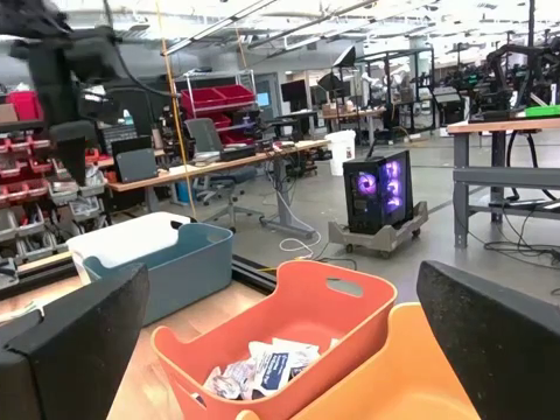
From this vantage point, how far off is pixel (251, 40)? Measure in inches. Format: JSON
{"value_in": 193.0}
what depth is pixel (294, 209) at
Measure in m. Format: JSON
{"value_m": 3.641}
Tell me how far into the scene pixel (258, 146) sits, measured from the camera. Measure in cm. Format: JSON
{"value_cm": 298.3}
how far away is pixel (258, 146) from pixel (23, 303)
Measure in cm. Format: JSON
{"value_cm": 248.1}
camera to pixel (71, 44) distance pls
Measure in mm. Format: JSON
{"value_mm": 499}
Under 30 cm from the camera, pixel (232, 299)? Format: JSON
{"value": false}
